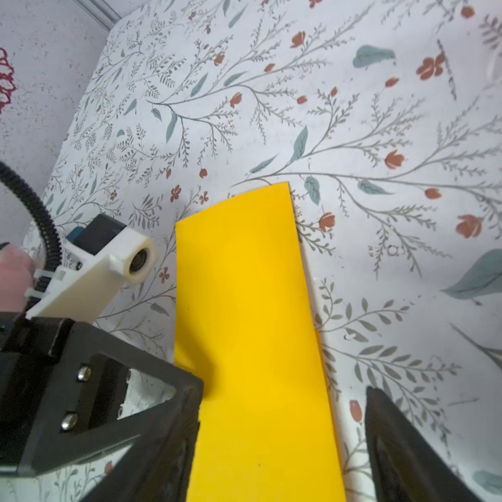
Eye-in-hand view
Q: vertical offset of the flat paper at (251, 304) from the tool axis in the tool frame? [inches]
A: 1.3 inches down
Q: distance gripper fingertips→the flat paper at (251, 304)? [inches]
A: 3.9 inches
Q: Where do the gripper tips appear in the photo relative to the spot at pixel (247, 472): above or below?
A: above
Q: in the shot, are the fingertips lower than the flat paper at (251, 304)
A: yes
